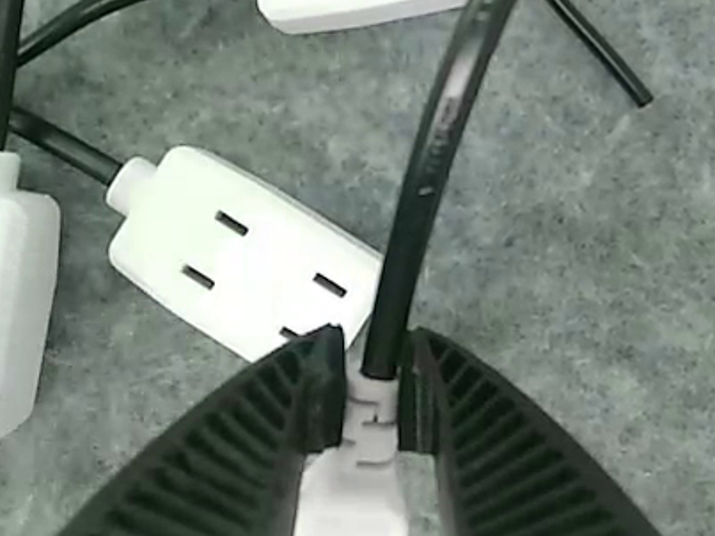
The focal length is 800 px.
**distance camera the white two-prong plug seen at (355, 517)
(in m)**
0.13 m

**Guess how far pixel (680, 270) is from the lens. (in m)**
0.17 m

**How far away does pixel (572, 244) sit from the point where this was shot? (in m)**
0.17 m

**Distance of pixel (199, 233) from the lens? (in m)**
0.15 m

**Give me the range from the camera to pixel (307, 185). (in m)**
0.17 m

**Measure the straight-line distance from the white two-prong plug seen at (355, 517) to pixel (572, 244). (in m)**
0.07 m

